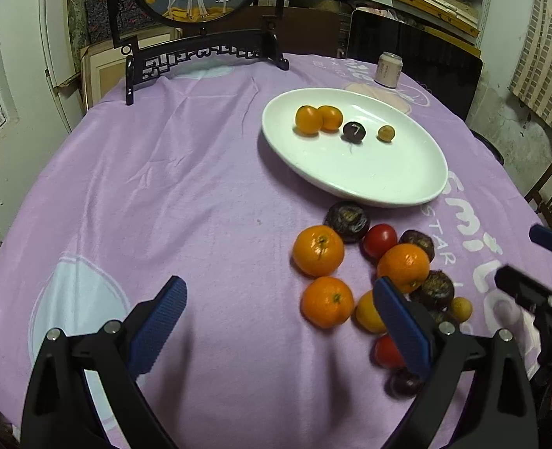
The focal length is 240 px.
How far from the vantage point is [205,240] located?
202mm

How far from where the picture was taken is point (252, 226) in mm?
217

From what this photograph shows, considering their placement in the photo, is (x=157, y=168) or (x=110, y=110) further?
(x=110, y=110)

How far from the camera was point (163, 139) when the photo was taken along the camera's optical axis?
0.29 meters

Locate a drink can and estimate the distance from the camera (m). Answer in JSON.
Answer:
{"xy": [388, 70], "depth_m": 0.463}

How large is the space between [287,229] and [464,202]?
257 mm

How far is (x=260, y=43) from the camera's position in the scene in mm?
483

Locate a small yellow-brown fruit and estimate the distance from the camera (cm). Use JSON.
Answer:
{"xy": [386, 133], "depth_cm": 30.1}

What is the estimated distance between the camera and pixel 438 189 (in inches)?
8.76

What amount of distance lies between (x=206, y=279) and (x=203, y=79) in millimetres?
453

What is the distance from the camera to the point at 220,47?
1.453 feet

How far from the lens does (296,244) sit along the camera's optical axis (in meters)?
0.18

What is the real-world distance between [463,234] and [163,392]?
34.1cm

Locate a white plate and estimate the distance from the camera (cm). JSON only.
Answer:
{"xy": [376, 181], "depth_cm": 26.0}

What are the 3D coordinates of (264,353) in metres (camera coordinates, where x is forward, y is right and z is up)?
(0.152, -0.008, -0.091)

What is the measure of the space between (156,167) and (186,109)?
0.488ft

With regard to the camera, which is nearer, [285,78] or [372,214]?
[372,214]

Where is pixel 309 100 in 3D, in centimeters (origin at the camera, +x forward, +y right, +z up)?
(33.9, 5.2, 19.4)

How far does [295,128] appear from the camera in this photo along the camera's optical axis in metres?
0.31

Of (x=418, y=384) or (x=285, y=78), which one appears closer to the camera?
(x=418, y=384)

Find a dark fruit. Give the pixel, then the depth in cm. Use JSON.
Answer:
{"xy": [354, 132], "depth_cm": 28.4}
